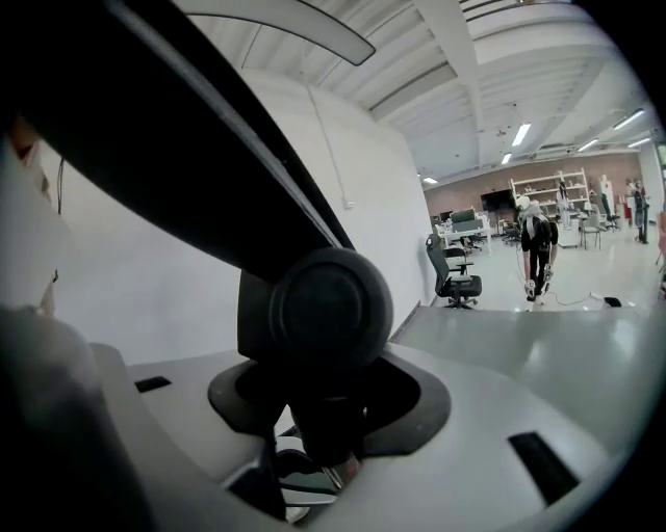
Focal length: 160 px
[request] Going by depth from the camera, is the spot at column 351, row 132 the nearer one relative to the spot at column 446, row 192? Return JSON.
[reply] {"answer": true}
[request] When you look at this picture and think about how far things are from the camera, which would you say is nearer, the spot at column 354, row 188 or the spot at column 412, row 276? Return JSON.
[reply] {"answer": "spot at column 354, row 188"}
[request] Give me the depth of the spot at column 402, row 225. Answer in centimeters. Return JSON.
[reply] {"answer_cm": 164}
[request] Which is further off, the spot at column 456, row 144 or the spot at column 466, row 361? Return JSON.
[reply] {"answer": "spot at column 456, row 144"}
[request] Compute the norm of the vector from the spot at column 466, row 361 to the spot at column 351, row 132. Answer in centimeters. Return JSON.
[reply] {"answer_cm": 219}
[request] How much distance lies between the spot at column 446, row 192 and the spot at column 402, row 225, point to point? Answer in centimeters. Return JSON.
[reply] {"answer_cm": 529}
